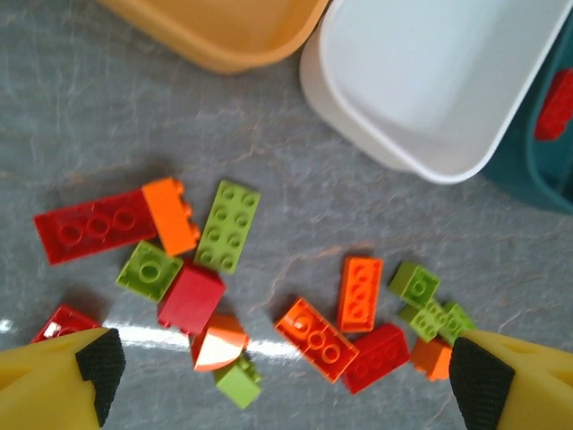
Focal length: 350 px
[request] If the end effector travels 7 centimetres straight along where it's pointed, does it stop short of the orange brick @ [320, 339]?
Options: No | Yes
[reply] Yes
[request] Check whether the end effector's approach axis comes within 5 centimetres of the red brick @ [191, 296].
Options: Yes | No
[reply] No
[request] Estimate how far from the lens the red brick @ [191, 296] is.
Options: 12.0 centimetres | 3.2 centimetres | 23.3 centimetres | 6.2 centimetres
[reply] 23.3 centimetres
[request] Which way is the orange brick @ [320, 339], left or right of the gripper jaws?
Options: right | left
[reply] right
